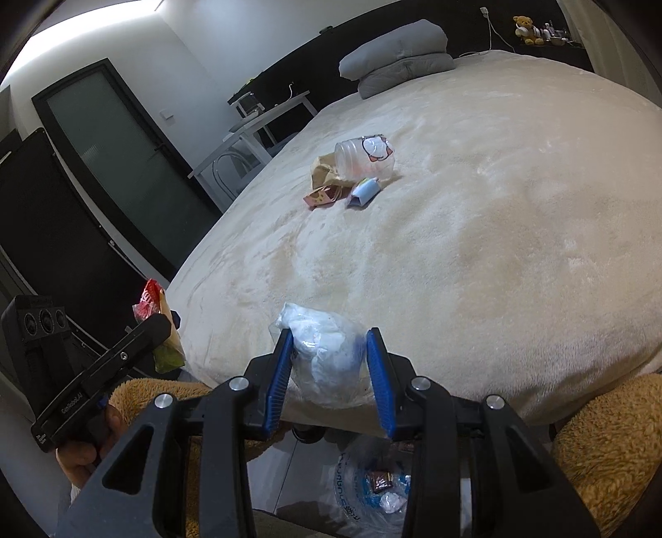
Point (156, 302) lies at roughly 15 cm from the camera.
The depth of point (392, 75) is 108 cm.
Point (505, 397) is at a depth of 15 cm.
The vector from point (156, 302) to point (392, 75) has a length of 156 cm.
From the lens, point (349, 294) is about 26 cm away.
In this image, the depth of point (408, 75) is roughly 106 cm.
